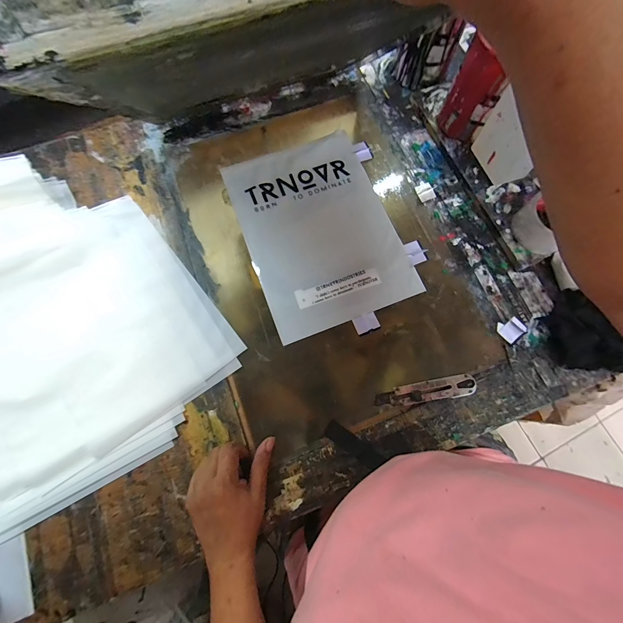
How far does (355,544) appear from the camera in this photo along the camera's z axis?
0.289 m

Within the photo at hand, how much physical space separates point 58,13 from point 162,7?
0.044 m

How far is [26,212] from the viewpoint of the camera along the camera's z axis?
49.8 cm

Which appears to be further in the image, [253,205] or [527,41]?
[253,205]

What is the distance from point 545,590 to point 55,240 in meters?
0.723

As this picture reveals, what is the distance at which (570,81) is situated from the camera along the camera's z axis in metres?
0.149

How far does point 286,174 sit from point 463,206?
325 mm

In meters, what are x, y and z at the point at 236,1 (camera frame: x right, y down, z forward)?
(-0.036, -0.149, 0.144)

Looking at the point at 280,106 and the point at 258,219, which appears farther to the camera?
the point at 280,106

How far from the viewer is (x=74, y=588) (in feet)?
1.242

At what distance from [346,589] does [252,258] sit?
427 millimetres

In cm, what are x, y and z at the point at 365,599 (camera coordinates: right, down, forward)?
(4.1, 21.9, 22.8)

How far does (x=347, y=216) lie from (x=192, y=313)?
1.024ft

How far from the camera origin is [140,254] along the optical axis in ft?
1.673

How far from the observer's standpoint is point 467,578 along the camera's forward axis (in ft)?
0.723

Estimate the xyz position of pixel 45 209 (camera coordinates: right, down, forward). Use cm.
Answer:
(-45.1, -17.3, 50.7)

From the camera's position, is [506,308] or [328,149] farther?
[328,149]

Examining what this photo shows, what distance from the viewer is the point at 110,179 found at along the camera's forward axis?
0.554m

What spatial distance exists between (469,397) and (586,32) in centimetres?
42.0

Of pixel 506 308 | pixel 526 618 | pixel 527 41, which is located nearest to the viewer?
pixel 527 41

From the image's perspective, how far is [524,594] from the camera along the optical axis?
7.68 inches

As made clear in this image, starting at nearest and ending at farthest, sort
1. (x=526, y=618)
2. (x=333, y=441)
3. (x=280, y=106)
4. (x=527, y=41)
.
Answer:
(x=527, y=41) < (x=526, y=618) < (x=333, y=441) < (x=280, y=106)

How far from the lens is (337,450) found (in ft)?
1.404
